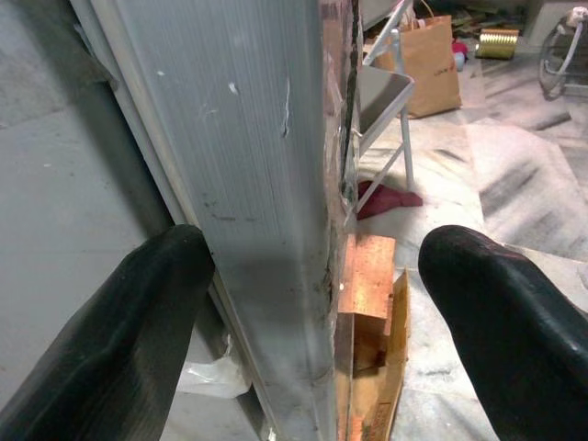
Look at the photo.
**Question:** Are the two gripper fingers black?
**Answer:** Yes, they are.

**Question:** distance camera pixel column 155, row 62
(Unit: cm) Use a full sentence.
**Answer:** The image puts pixel column 155, row 62 at a depth of 6.3 centimeters.

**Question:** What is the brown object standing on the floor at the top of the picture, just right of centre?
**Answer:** It is a brown paper bag.

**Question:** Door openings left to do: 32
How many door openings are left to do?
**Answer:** 32 door openings

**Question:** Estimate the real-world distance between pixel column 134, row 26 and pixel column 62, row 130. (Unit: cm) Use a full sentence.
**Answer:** The straight-line distance between pixel column 134, row 26 and pixel column 62, row 130 is 2.7 centimeters.

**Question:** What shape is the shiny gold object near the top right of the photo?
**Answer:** A cylinder

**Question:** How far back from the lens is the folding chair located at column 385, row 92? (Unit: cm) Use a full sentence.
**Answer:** The distance from the camera to the folding chair located at column 385, row 92 is 85.5 centimeters.

